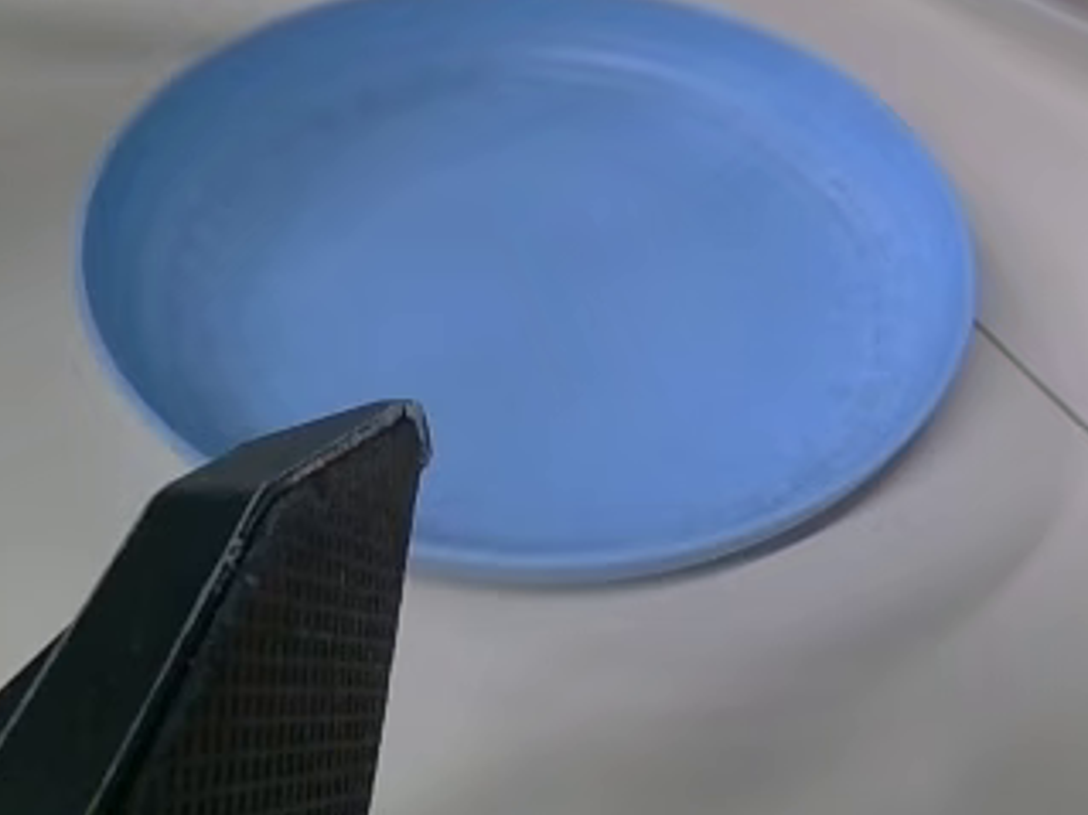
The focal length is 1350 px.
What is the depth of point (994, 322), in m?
0.329
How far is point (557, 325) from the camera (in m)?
0.305
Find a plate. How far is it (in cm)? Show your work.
Position in the image: (526, 254)
Endpoints: (80, 281), (973, 281)
Size in pixels = 973 − 80 = 893 px
True size ≈ 19.3 cm
Depth = focal length × true size ÷ size in pixels = 1350 × 19.3 ÷ 893 = 29.2 cm
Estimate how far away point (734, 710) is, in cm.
23.8
